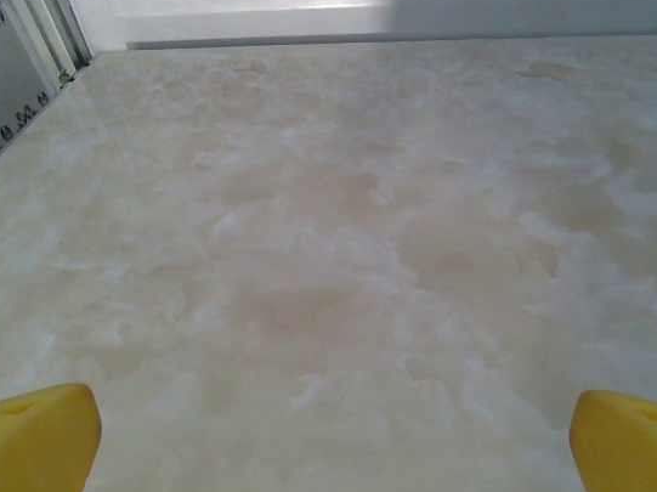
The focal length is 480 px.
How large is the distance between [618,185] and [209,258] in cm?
21.1

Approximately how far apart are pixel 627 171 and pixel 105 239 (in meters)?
0.277

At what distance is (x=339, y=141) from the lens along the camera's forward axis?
292mm

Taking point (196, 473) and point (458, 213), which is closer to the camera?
point (196, 473)

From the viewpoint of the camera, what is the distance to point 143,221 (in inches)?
10.03

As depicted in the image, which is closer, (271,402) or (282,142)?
(271,402)

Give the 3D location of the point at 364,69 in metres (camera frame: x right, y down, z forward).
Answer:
(0.027, -0.131, 0.354)

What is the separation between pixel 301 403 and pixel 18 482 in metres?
0.112

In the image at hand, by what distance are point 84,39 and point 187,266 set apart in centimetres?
35.0

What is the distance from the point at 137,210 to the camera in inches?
10.32

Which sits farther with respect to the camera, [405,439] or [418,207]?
[418,207]

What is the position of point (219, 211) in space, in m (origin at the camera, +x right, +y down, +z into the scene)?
(-0.058, -0.018, 0.255)

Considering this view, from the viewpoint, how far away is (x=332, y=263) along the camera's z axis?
0.223 meters

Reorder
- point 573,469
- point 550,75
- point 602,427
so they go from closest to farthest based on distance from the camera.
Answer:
1. point 602,427
2. point 573,469
3. point 550,75

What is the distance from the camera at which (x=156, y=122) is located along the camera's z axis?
0.327 m

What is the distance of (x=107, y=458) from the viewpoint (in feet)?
0.550

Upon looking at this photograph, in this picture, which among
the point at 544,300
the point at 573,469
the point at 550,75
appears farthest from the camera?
the point at 550,75

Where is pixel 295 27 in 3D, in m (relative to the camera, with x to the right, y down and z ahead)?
(-0.029, -0.197, 0.426)

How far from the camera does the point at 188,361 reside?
0.632ft

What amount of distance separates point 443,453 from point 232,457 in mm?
72

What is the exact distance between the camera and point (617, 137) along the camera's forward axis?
271 millimetres

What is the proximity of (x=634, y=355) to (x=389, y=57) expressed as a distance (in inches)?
10.71

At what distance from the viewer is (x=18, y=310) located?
8.62 inches
